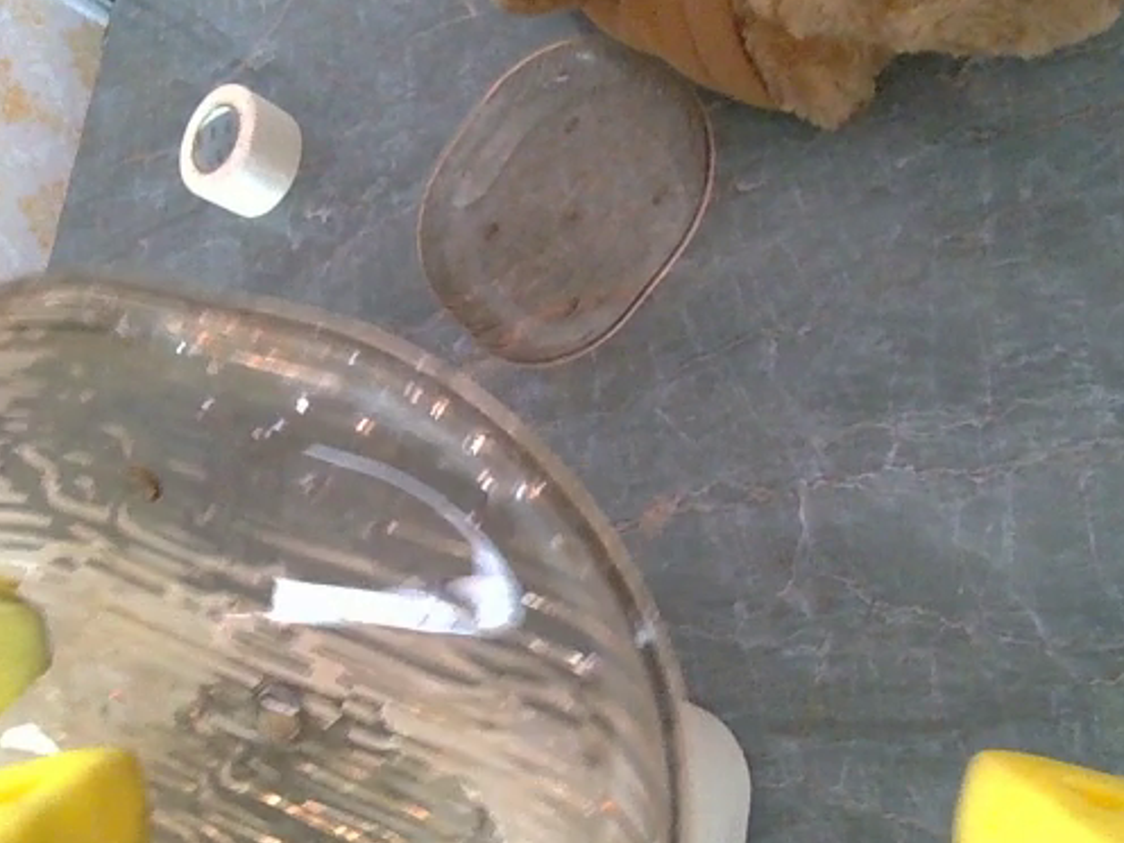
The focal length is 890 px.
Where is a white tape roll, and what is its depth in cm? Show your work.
Location: (239, 162)
Opposite edges: (216, 202), (266, 101)
Span in the image = sqrt((266 - 216)**2 + (202 - 101)**2) = 113 px
Real span ~ 6.5 cm
Distance from the camera = focal length * real span / span in the image = 890 * 6.5 / 113 = 51.2 cm
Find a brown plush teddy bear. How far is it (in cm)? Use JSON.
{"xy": [782, 14], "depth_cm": 28.3}
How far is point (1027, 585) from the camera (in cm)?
28.9
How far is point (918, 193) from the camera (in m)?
0.327
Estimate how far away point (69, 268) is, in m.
0.647
